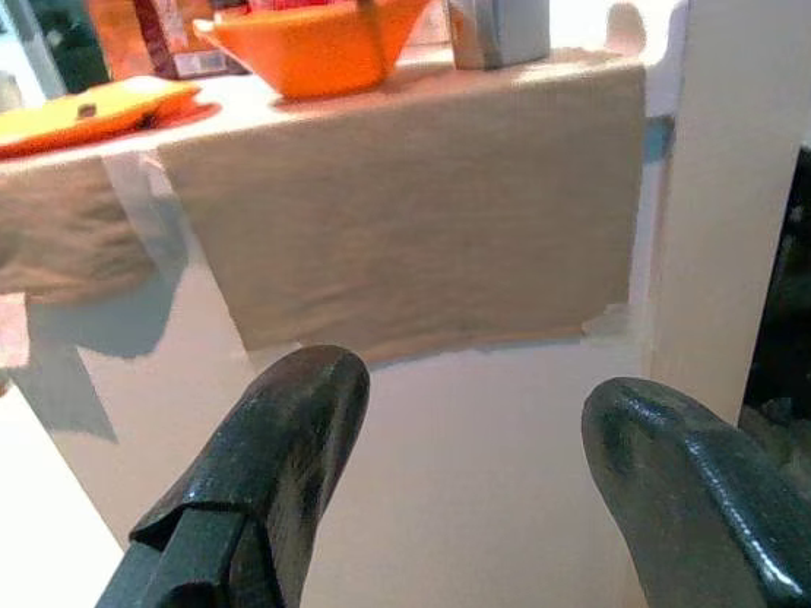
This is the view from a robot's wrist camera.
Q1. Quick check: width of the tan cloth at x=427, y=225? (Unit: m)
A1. I'd estimate 0.200 meters.

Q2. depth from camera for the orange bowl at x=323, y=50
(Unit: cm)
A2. Roughly 43.1 centimeters.

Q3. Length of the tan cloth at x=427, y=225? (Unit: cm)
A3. I'd put the tan cloth at x=427, y=225 at 32.5 centimeters.

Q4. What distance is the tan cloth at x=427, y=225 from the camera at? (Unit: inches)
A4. I'd estimate 17.5 inches.

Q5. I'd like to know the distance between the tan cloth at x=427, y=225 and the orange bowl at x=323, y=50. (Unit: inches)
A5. Approximately 5.8 inches.

